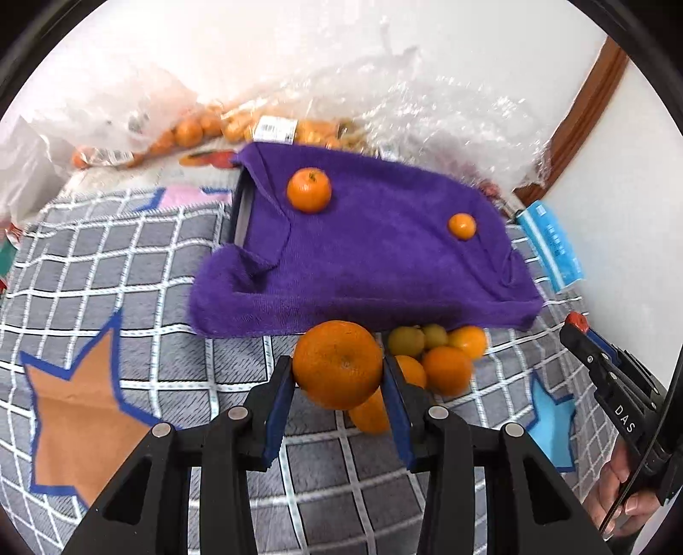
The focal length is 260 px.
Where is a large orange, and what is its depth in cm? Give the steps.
Pixel: (337, 357)
Edge pixels: (306, 332), (370, 395)
Size in the image = √((370 − 306)² + (395 − 332)²) = 90 px
Physical size ≈ 3.9 cm
Depth = focal length × physical size / size in the image = 260 × 3.9 / 90 = 11.3 cm
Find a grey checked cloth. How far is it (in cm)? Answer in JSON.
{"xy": [337, 492], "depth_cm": 13.1}
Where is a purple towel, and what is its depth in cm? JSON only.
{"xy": [378, 261], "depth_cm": 23.9}
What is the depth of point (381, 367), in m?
0.110
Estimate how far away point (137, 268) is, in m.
0.170
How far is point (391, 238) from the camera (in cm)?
26.0
